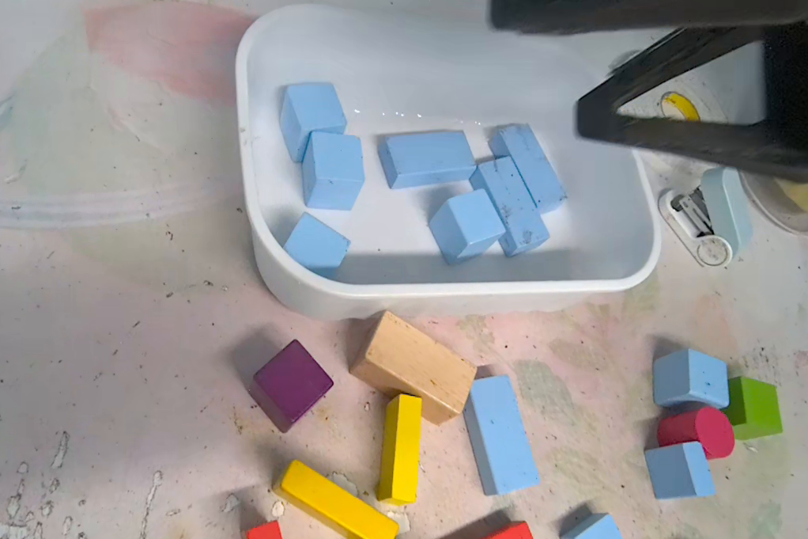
Input: Would shifting the purple cube at (288,388) to the right, in the camera's view, reduce its clearance from the blue block at (493,417)?
Output: Yes.
Input: In standard pixel coordinates, does the blue block at (493,417) have a smaller x-coordinate than the purple cube at (288,388)?
Output: No.
